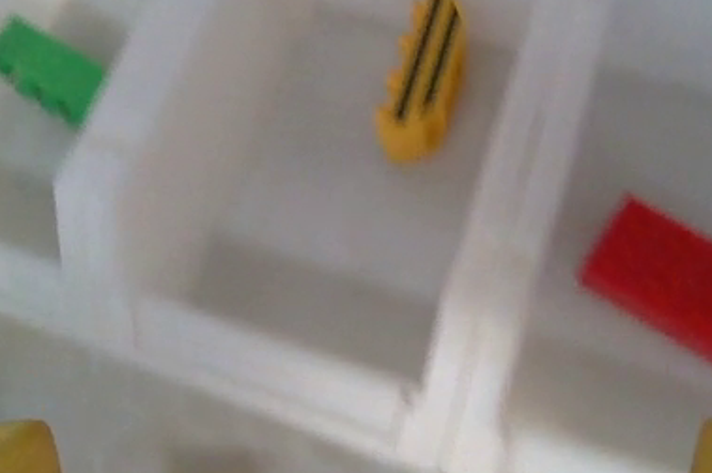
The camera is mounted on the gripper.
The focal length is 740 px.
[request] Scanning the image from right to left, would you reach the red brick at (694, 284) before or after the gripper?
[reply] Before.
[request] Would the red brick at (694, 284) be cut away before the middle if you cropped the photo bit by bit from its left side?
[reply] No.
